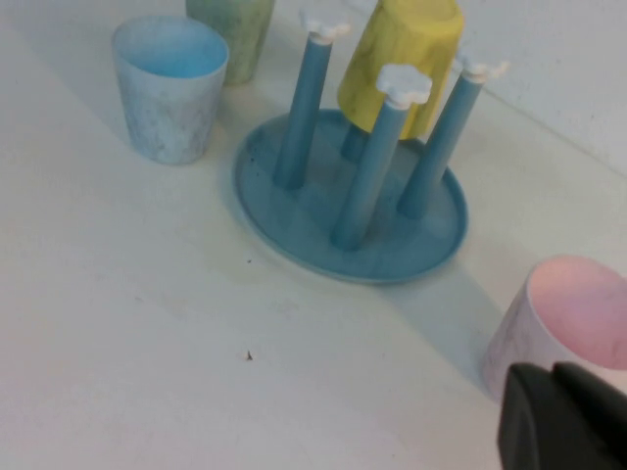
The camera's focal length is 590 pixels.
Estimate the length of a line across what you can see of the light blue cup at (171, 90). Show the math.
Physical size ≈ 6.7 cm
Endpoints: (120, 90), (220, 90)
Size in pixels = 220 − 120 = 100 px
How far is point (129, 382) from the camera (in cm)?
33.5
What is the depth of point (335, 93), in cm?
55.9
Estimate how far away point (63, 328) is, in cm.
34.7
